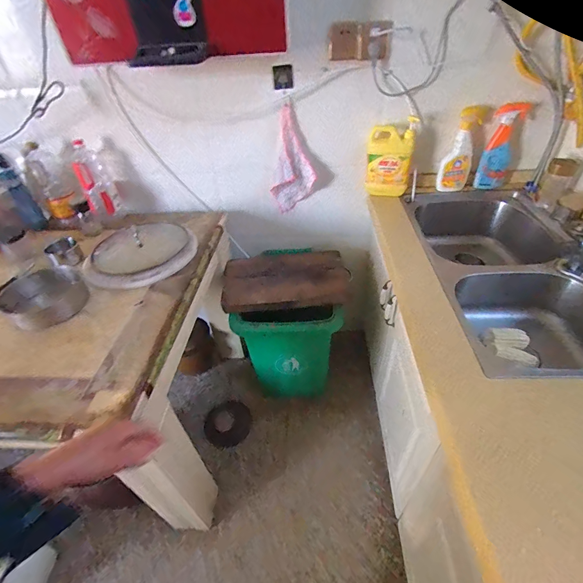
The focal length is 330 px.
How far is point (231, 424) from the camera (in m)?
1.403
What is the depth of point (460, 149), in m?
1.089
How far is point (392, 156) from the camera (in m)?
1.078
